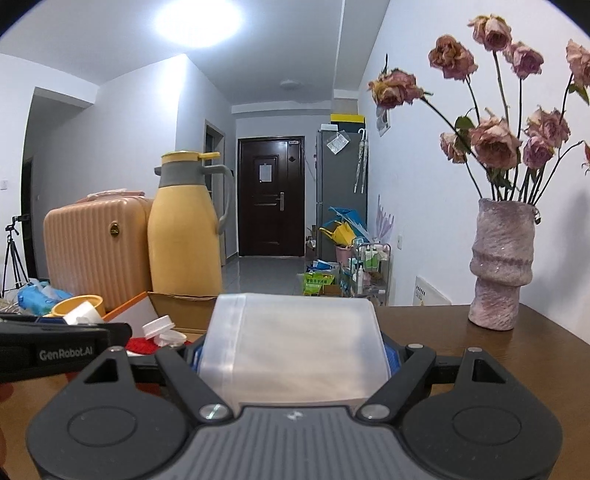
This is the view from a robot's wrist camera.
**Give the depth of the translucent plastic container at pixel (295,333) relative to the camera.
(a) 6.3 cm
(b) 19.7 cm
(c) 11.2 cm
(d) 3.6 cm**
c

**Estimate the distance that separates the brown table at pixel (455,329) and the translucent plastic container at pixel (295,333).
(a) 44.5 cm
(b) 73.3 cm**
a

**Tell me by how much the surface at (272,94) is farther from the camera than the surface at (379,241).
(a) 140.0 cm
(b) 241.2 cm
(c) 81.3 cm
(d) 47.2 cm**
a

**Could you check which is nearer to the camera, the surface at (334,448) or the brown table at pixel (455,329)?
(a) the surface at (334,448)
(b) the brown table at pixel (455,329)**
a

**Compute the depth of the surface at (138,184) in camera coordinates.
(a) 500.3 cm
(b) 250.1 cm
(c) 125.0 cm
(d) 1000.8 cm**
b

**So how far is the surface at (178,334) from the surface at (272,94)?
(a) 202.6 cm
(b) 439.4 cm
(c) 952.8 cm**
b

**Tell me whether the surface at (77,223) is closer to the camera than the surface at (300,201).
(a) No
(b) Yes**
b

**Could you estimate how far the surface at (178,334) is from the camera?
(a) 56.3 cm
(b) 29.9 cm**
b

